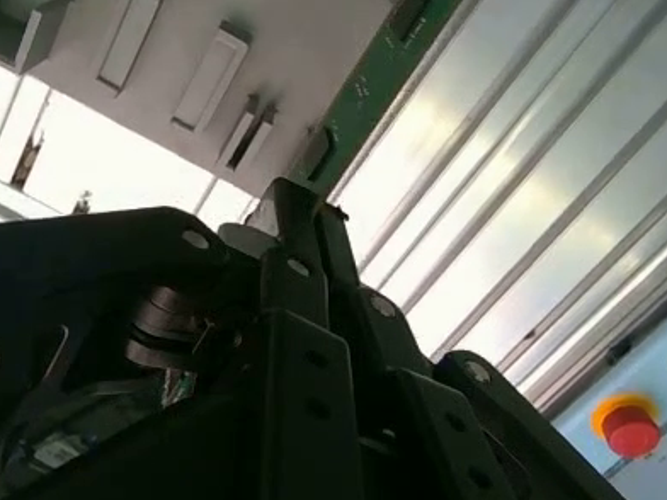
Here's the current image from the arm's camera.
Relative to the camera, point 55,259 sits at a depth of 3.6 in.
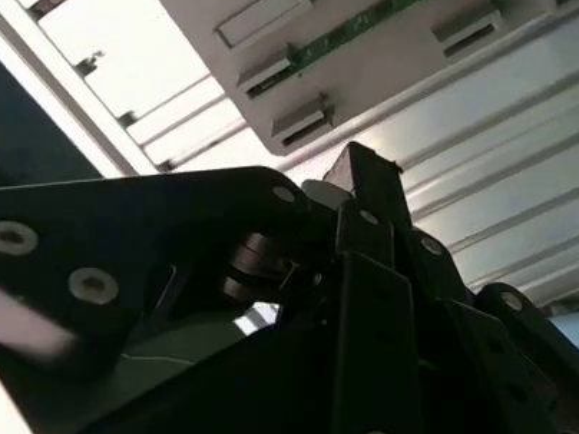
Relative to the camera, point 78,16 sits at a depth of 13.3 in.
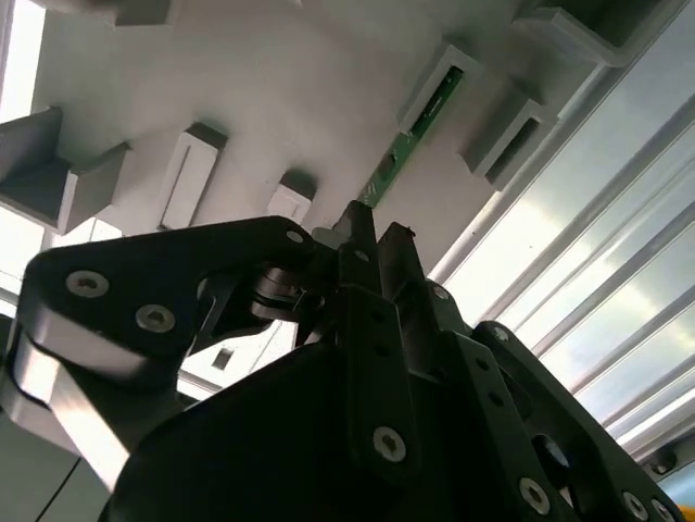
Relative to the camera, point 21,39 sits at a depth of 7.4 in.
